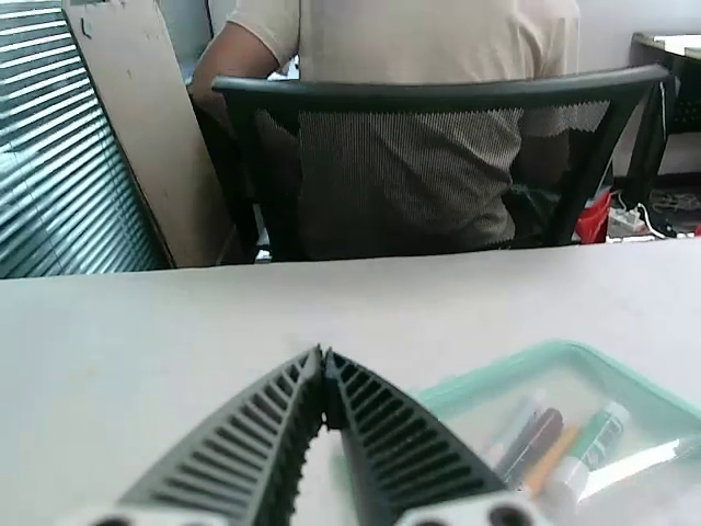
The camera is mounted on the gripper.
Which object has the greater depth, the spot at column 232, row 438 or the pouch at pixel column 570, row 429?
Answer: The pouch at pixel column 570, row 429
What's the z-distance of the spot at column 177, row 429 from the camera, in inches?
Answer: Approximately 13.0 in
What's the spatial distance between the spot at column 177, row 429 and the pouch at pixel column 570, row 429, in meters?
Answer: Approximately 0.255 m
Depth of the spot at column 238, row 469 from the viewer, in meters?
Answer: Approximately 0.087 m
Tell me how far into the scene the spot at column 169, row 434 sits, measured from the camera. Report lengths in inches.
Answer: Approximately 12.8 in
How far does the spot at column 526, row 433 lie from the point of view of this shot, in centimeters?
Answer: Approximately 32.4 cm
